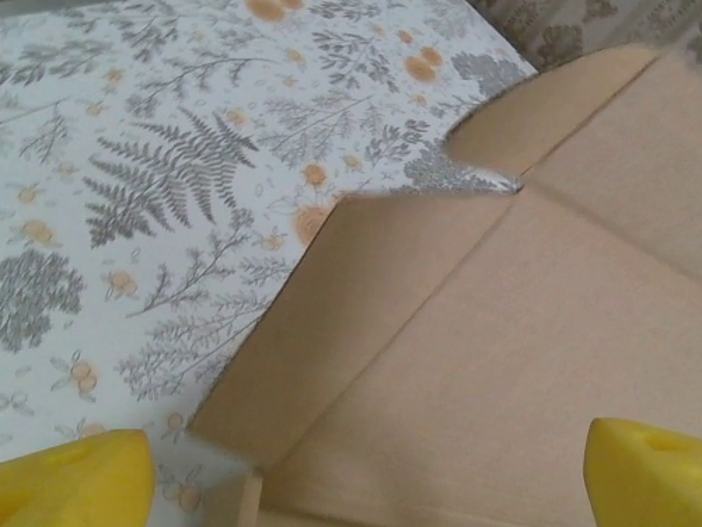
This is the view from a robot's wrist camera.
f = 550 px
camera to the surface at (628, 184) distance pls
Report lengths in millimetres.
149 mm
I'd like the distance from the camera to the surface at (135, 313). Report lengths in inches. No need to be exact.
13 in
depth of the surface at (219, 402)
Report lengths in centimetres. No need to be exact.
19 cm
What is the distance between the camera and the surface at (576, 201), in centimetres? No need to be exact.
15 cm
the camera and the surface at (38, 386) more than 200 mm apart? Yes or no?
yes
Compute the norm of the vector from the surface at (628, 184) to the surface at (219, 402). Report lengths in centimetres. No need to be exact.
15 cm
